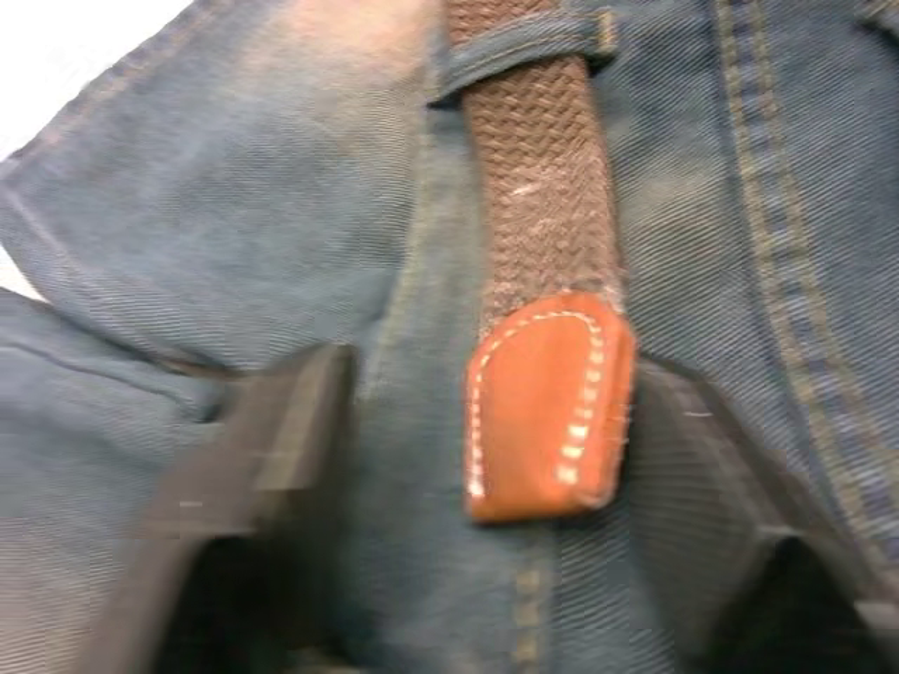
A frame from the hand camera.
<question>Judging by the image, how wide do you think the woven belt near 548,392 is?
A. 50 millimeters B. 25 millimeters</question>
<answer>B</answer>
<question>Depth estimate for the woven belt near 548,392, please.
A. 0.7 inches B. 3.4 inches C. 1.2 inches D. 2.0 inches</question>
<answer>B</answer>
